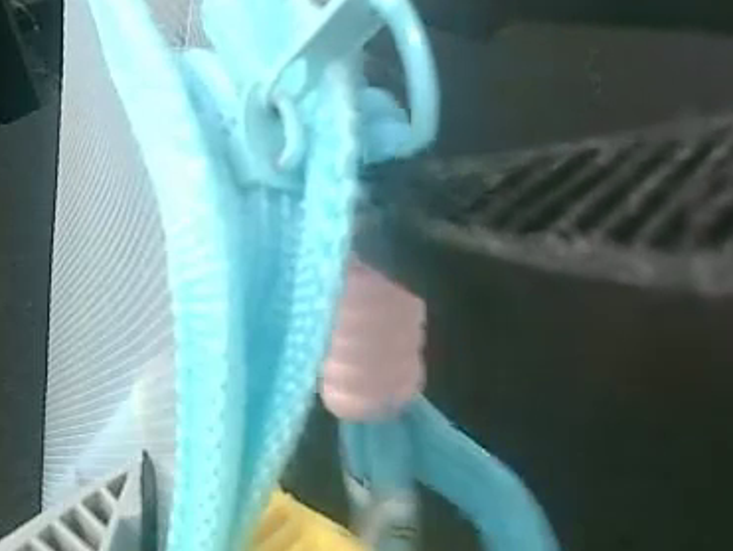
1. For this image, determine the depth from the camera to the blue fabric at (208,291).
Roughly 10.1 centimeters.
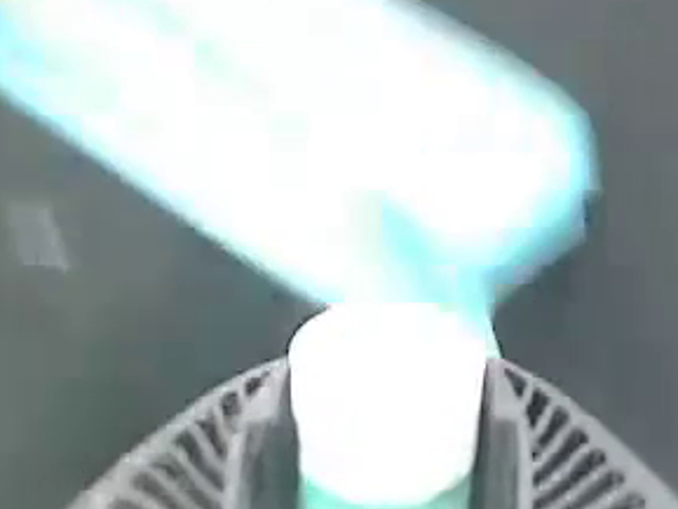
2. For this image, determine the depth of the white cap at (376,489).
Roughly 11.8 centimeters.
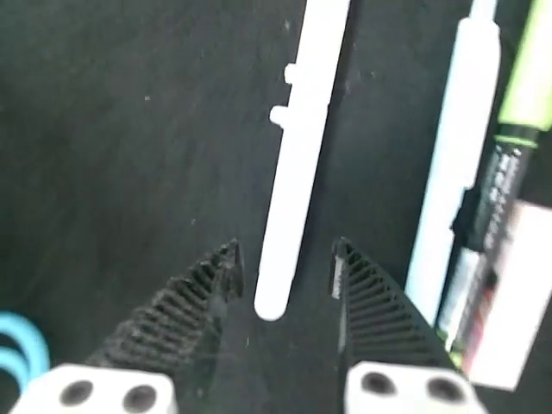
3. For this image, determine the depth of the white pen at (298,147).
Roughly 13.3 centimeters.
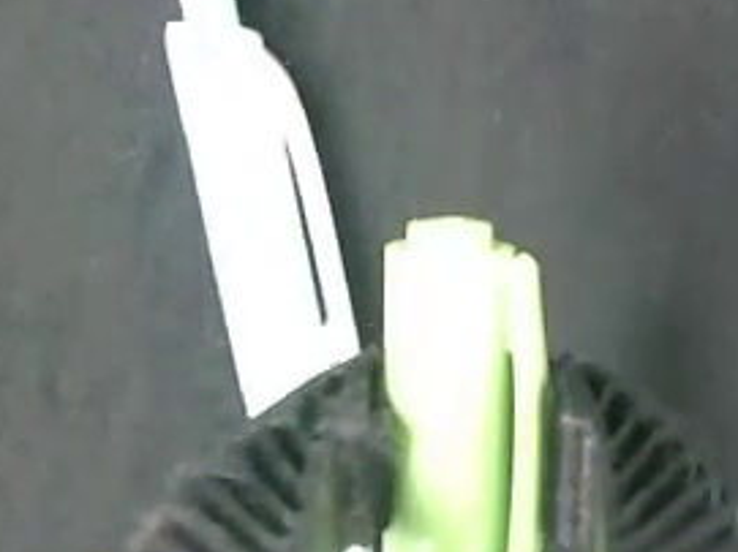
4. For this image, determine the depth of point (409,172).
Roughly 15.5 centimeters.
